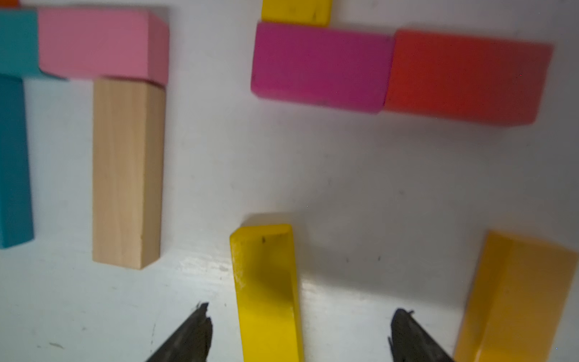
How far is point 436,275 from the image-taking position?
0.395ft

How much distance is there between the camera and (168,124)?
0.439 feet

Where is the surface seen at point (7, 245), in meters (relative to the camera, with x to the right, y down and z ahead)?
(-0.161, 0.035, 0.140)

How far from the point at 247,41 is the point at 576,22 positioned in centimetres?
14.8

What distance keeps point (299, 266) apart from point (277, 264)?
18 millimetres

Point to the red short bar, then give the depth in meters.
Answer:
(467,77), 0.099 meters

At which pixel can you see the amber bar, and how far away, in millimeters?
(512,306), 105 millimeters

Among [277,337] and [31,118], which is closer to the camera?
[277,337]

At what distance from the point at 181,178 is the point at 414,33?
5.11 inches

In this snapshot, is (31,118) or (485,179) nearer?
(485,179)

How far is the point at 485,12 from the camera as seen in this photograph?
109mm

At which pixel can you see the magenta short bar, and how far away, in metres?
(317, 67), 0.108 metres

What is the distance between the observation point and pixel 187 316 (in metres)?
0.14

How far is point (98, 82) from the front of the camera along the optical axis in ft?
0.40

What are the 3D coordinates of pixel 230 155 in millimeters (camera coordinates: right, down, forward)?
(-31, -13, 130)

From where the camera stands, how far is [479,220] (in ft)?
0.38

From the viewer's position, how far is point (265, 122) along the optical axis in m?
0.13

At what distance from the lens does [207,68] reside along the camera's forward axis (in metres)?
0.13

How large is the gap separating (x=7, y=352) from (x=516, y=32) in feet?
1.10
